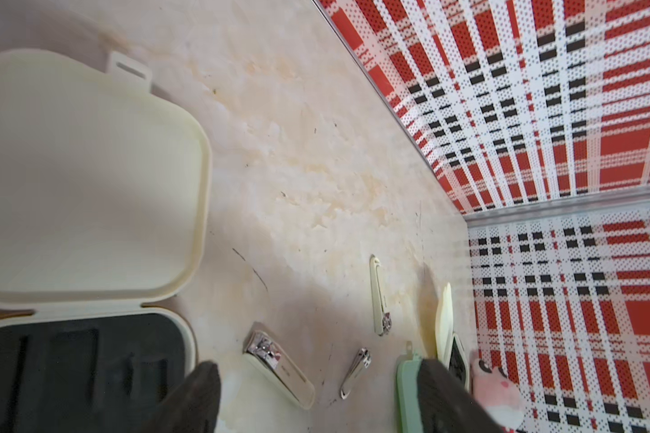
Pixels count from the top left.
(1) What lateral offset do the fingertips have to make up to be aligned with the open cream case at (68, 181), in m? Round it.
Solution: Left by 0.11 m.
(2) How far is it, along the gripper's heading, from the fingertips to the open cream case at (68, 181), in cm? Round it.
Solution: 7 cm.
